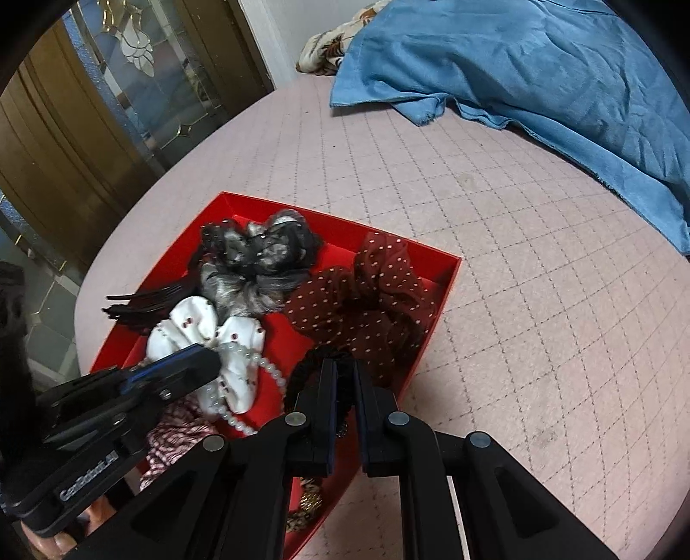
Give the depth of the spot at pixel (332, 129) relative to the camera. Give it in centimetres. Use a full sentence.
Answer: The distance between the lens and the spot at pixel (332, 129) is 33.7 cm.
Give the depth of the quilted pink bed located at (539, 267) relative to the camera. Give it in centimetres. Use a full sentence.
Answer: The distance between the lens and the quilted pink bed located at (539, 267) is 17.2 cm.
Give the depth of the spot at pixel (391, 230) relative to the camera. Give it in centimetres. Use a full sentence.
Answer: The distance between the lens and the spot at pixel (391, 230) is 21.8 cm.
